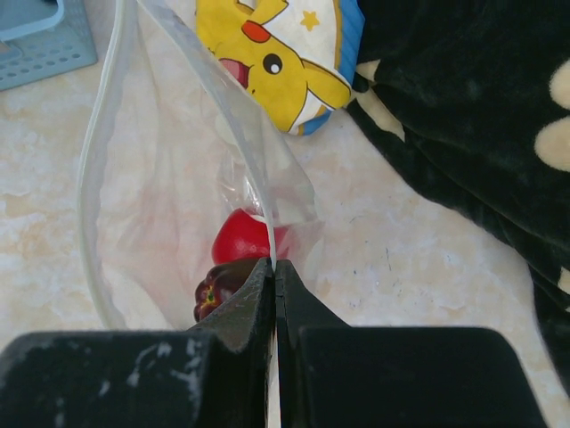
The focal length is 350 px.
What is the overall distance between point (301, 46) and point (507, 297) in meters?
0.33

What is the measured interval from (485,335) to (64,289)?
42.2 cm

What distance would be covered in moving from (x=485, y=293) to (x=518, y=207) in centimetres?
11.8

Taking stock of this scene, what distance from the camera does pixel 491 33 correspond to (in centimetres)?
25.5

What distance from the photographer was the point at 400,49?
0.32 metres

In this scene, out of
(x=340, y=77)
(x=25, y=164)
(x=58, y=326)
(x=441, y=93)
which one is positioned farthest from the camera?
(x=25, y=164)

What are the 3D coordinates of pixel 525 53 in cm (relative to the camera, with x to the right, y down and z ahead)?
(17.0, -11.5, 24.3)

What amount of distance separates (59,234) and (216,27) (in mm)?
277

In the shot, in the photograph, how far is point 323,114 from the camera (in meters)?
0.34

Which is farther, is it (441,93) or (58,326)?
(58,326)

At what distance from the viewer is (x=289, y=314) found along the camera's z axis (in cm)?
8.7

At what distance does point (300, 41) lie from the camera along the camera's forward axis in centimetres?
31.2

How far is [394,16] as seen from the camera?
30.8 centimetres

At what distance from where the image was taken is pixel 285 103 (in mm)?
342

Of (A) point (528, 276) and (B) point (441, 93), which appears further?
(A) point (528, 276)

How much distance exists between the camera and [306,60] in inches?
12.54

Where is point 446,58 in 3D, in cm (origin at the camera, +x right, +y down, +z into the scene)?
(13.4, -13.1, 28.7)
